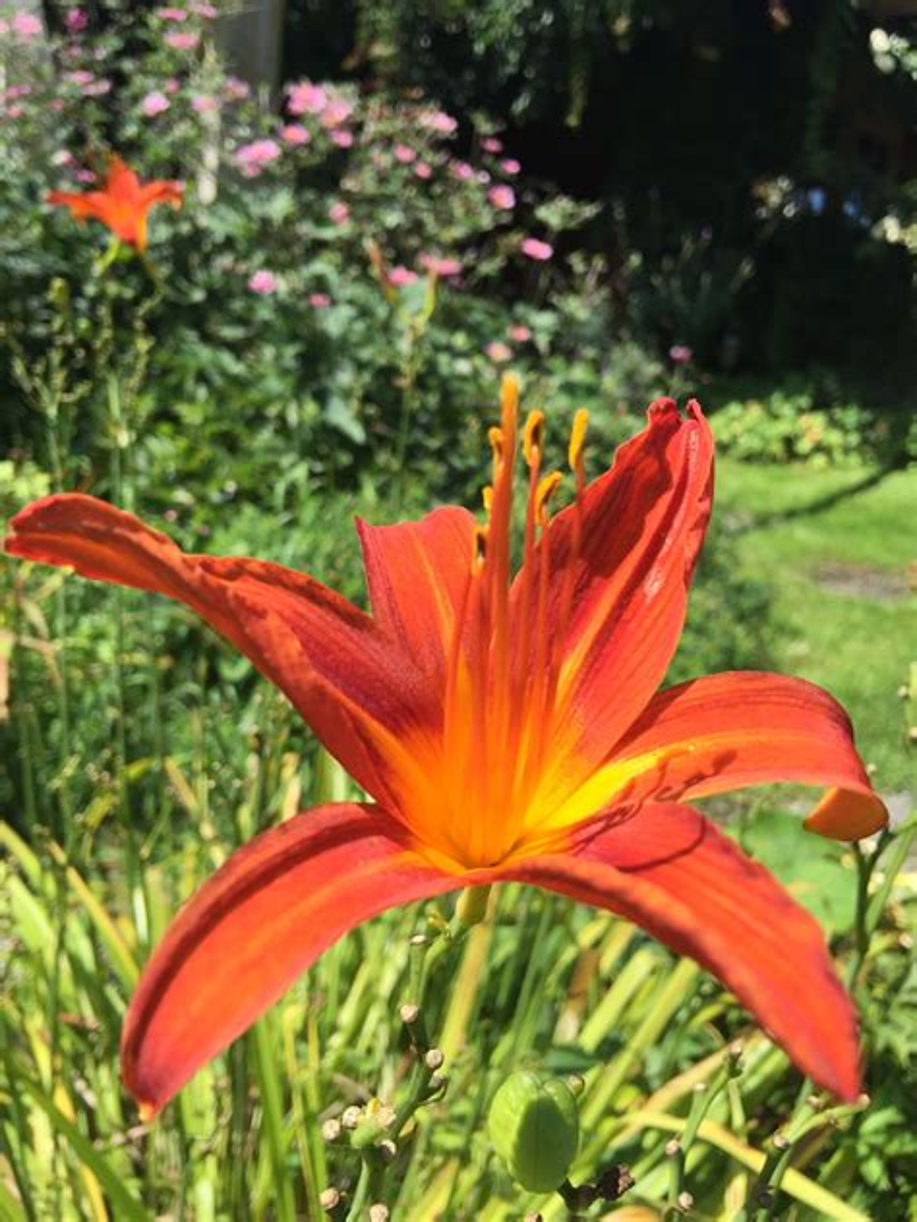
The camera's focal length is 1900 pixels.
- Which one's nearer, the lily petal seen at (629, 577) or the green seed pod seen at (534, 1130)? Use a full sentence.
- Between the lily petal seen at (629, 577) and the green seed pod seen at (534, 1130), the one closer to the camera is the green seed pod.
- Which one's nearer, the spot at pixel (207, 1021) or the spot at pixel (438, 760)? Use a full sentence.
- Between the spot at pixel (207, 1021) and the spot at pixel (438, 760), the one closer to the camera is the spot at pixel (207, 1021).
- How far does the spot at pixel (291, 604) lie from the point of view of this shot? A rough figure will do. Use a full sentence.
- The distance between the camera and the spot at pixel (291, 604) comes out to 33 centimetres.
- the depth at the spot at pixel (318, 855)? A rough figure will do. Use a full sentence.
- From where the picture was taken, the spot at pixel (318, 855) is about 29 centimetres away.
- Estimate how far the green seed pod seen at (534, 1130) lies from the lily petal seen at (629, 577) in the physical scene. A rough figure will do. Reply in plain English.
- Straight-line distance, the lily petal seen at (629, 577) to the green seed pod seen at (534, 1130): 10 centimetres.
